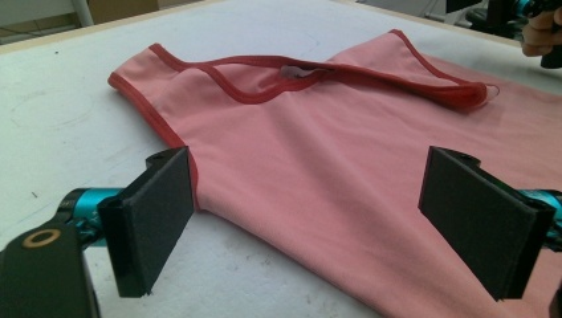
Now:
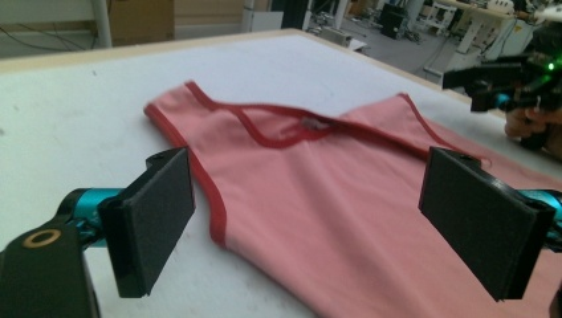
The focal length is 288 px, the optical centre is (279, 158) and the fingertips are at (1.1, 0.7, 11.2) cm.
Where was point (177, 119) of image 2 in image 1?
[143, 85]
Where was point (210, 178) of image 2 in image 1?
[180, 139]
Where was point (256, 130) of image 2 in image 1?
[231, 86]
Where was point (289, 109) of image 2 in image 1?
[266, 59]
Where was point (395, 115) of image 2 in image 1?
[387, 53]
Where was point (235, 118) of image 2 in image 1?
[205, 75]
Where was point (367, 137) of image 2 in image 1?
[357, 79]
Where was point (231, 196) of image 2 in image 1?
[205, 156]
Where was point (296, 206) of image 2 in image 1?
[279, 158]
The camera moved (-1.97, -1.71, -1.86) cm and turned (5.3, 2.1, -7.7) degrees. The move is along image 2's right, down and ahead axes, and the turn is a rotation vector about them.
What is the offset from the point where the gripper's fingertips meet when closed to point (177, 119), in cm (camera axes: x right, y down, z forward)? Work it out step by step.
Same point in image 1: (143, 85)
Lens distortion: small
Without the rotation = (143, 85) rotated by (-5.3, -2.1, 7.7) degrees = (142, 94)
Parallax in x = 142 - 177 = -35 px
Pixels from centre = 142 - 279 = -137 px
Depth = (focal length * move right - pixels from centre * move ahead) / parallax = (288 * (-1.97) - (-137) * (-1.86)) / (-35) = (-567.36 - 254.82) / (-35) = -822.18 / (-35) = 23.5 cm
Right of the camera = (x - centre x) * depth / focal length = (177 - 279) * 23.5 / 288 = -8.3 cm
Down from the camera = (y - centre y) * depth / focal length = (119 - 158) * 23.5 / 288 = -3.2 cm
From the fingertips = (right, down, depth) - fingertips = (-8.3, -3.2, 23.5) - (1.1, 0.7, 11.2) = (-9.4, -3.9, 12.3) cm
Between the fingers? no
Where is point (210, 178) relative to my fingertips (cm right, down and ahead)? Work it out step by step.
Same point in image 1: (180, 139)
Lens distortion: small
Without the rotation = (180, 139) rotated by (-5.3, -2.1, 7.7) degrees = (170, 152)
Parallax in x = 170 - 210 = -40 px
Pixels from centre = 170 - 279 = -109 px
Depth = (focal length * move right - pixels from centre * move ahead) / parallax = (288 * (-1.97) - (-109) * (-1.86)) / (-40) = (-567.36 - 202.74) / (-40) = -770.1 / (-40) = 19.3 cm
Right of the camera = (x - centre x) * depth / focal length = (210 - 279) * 19.3 / 288 = -4.6 cm
Down from the camera = (y - centre y) * depth / focal length = (178 - 158) * 19.3 / 288 = 1.3 cm
From the fingertips = (right, down, depth) - fingertips = (-4.6, 1.3, 19.3) - (1.1, 0.7, 11.2) = (-5.7, 0.6, 8.1) cm
Between the fingers? no
